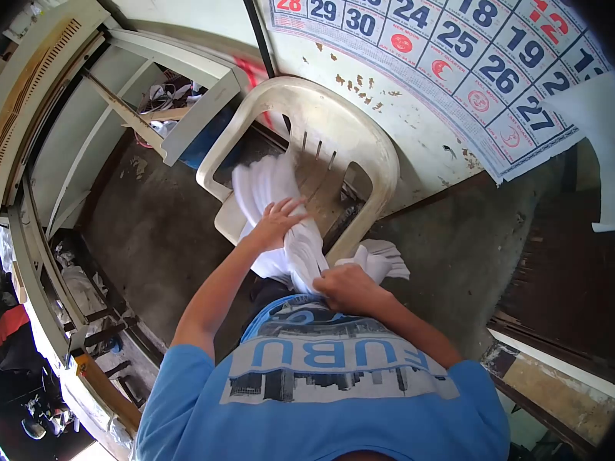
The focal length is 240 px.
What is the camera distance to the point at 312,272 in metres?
0.439

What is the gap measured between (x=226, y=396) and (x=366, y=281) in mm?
266

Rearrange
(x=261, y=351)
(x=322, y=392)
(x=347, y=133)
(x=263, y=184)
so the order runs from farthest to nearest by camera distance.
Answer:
(x=263, y=184), (x=347, y=133), (x=261, y=351), (x=322, y=392)

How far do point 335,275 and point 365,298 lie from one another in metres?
0.061

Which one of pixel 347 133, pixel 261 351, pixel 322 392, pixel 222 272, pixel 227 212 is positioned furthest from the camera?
pixel 227 212

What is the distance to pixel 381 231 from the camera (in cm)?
129.5

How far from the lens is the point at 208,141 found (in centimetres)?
94.5

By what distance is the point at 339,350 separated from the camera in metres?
0.241

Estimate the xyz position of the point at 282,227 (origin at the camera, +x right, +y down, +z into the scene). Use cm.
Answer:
(-5.5, -0.7, 51.0)

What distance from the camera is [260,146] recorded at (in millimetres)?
1336

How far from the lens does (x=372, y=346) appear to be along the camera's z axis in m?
0.243

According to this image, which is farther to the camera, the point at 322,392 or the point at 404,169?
the point at 404,169

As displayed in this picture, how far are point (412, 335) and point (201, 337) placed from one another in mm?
326

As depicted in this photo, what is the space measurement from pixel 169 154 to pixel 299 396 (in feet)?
2.026

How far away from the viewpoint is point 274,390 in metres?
0.183

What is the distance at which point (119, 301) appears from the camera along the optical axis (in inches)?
50.43

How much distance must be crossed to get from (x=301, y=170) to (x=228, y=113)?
0.420 m

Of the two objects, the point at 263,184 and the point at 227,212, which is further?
the point at 227,212

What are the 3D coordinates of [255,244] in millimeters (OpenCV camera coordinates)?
(-101, 27, 448)

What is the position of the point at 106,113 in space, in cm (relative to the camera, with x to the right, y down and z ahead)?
(-78.8, -48.8, 59.4)

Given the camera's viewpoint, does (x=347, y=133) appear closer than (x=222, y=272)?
No

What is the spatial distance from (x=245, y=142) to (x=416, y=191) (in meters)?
1.095

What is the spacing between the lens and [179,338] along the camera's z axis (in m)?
0.282
